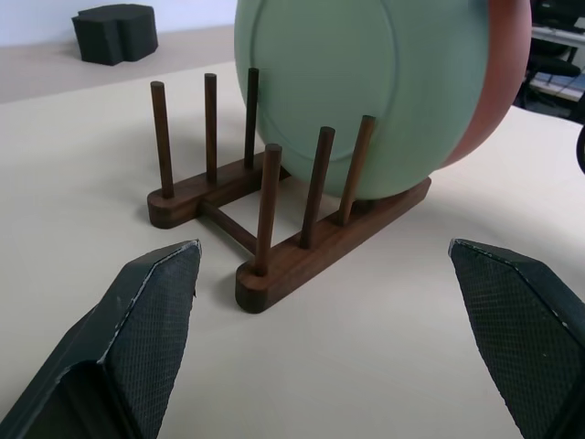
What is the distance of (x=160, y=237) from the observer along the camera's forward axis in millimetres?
240

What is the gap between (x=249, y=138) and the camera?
28.4 centimetres

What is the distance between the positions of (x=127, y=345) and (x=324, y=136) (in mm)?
146

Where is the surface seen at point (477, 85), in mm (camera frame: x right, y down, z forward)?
(100, -73, 193)

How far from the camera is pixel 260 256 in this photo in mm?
195

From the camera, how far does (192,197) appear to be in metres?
0.258

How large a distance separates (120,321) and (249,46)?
0.799ft

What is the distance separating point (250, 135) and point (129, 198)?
0.337 ft

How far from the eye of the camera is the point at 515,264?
0.246 feet

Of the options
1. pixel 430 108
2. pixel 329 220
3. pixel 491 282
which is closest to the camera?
pixel 491 282

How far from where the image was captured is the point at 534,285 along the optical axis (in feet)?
0.227

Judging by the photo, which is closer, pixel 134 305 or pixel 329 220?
pixel 134 305

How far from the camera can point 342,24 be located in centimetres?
20.6

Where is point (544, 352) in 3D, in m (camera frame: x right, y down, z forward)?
(0.046, 0.024, 0.065)

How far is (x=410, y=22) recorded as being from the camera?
0.180m

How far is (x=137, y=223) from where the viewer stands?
24.6cm

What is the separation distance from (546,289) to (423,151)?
0.514 ft

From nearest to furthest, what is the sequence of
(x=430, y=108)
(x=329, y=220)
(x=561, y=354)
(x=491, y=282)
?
(x=561, y=354) < (x=491, y=282) < (x=430, y=108) < (x=329, y=220)

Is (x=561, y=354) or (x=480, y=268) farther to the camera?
(x=480, y=268)

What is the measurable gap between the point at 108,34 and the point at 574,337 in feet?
1.920

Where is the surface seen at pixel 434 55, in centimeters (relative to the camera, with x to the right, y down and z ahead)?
(7.3, -8.4, 18.3)

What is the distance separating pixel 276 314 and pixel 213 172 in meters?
0.124

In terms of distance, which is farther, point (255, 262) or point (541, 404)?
point (255, 262)
